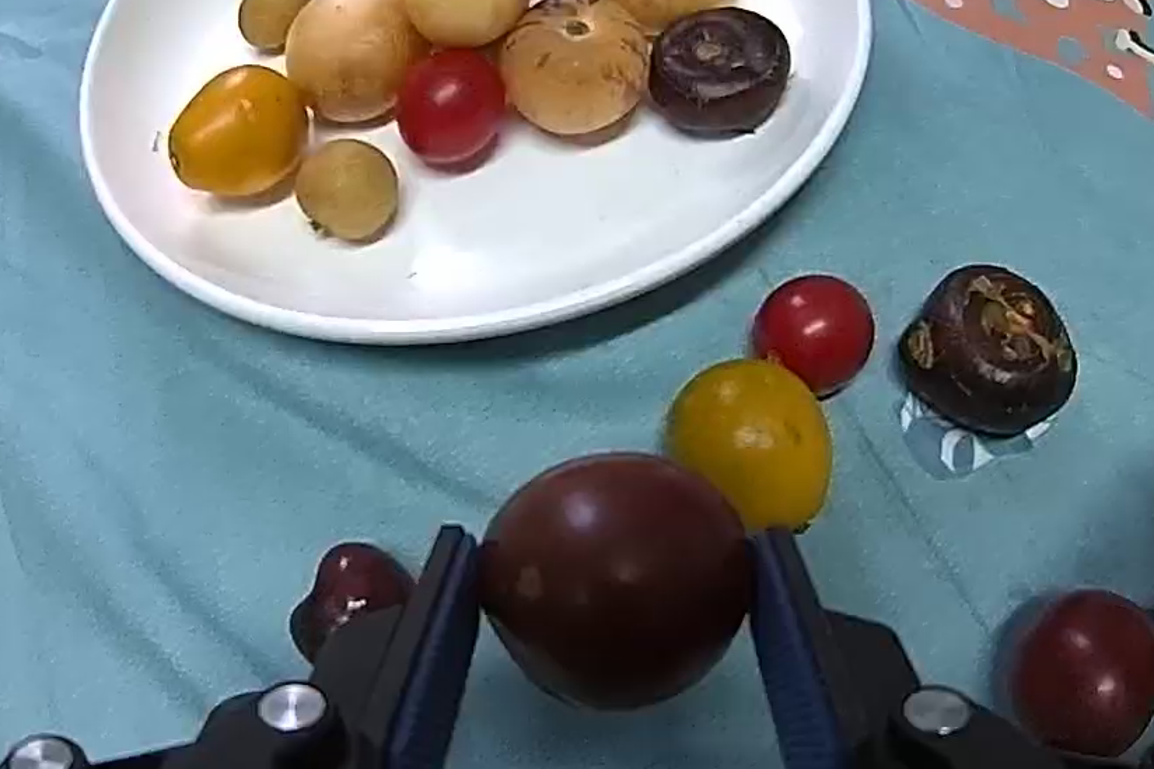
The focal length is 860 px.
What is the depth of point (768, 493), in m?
0.179
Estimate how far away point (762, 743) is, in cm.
17.9
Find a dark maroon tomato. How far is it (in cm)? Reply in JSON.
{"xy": [619, 603], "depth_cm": 10.7}
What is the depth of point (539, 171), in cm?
24.5
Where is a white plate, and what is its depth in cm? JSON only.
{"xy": [500, 266], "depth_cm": 23.0}
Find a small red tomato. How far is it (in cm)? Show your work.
Pixel: (811, 332)
Opposite edges: (768, 296), (867, 362)
Apparent size = √((867 - 768)² + (362 - 296)²) = 119 px
Actual size ≈ 2.9 cm
Distance = focal length · actual size / apparent size = 860 · 2.9 / 119 = 21.0 cm
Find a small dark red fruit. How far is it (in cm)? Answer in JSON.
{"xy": [349, 589], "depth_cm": 17.5}
